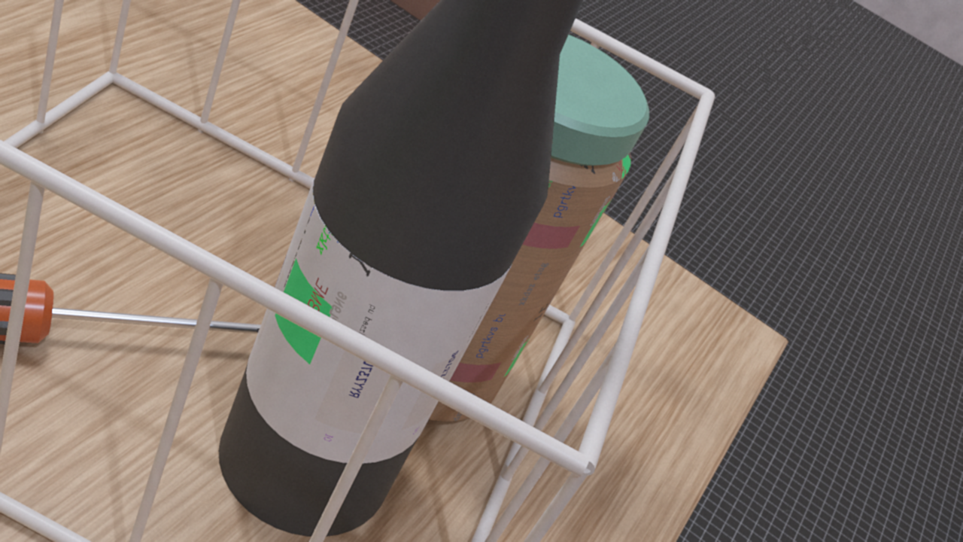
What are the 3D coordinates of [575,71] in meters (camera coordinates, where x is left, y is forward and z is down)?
(-0.030, 0.347, -0.063)

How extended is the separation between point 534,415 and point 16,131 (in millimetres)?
237

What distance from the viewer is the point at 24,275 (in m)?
0.262

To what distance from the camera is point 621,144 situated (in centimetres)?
33.5

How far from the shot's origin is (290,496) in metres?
0.341

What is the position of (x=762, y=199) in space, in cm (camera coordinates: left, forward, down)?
(-53.8, 209.4, -13.6)

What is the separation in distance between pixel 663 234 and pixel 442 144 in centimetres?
8.7

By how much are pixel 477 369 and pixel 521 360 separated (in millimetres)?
69

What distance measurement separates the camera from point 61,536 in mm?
316

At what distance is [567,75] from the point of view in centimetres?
34.2

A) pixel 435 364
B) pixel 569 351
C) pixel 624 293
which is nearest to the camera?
pixel 435 364

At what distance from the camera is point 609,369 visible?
268mm

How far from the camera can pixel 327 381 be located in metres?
0.309

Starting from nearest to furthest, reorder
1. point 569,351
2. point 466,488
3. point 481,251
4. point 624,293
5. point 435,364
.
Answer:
point 481,251, point 435,364, point 624,293, point 466,488, point 569,351

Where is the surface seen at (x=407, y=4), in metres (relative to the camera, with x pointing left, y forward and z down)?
(0.142, 2.090, -0.510)

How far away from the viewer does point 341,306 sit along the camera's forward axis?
0.960ft

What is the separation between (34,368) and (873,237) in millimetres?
2016

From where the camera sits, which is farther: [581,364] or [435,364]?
[581,364]

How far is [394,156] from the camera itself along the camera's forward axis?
26.7 cm

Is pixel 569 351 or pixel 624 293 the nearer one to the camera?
pixel 624 293

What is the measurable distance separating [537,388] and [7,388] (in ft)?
0.696

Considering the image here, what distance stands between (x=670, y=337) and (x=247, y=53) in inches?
9.84

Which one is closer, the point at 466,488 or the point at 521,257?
the point at 521,257
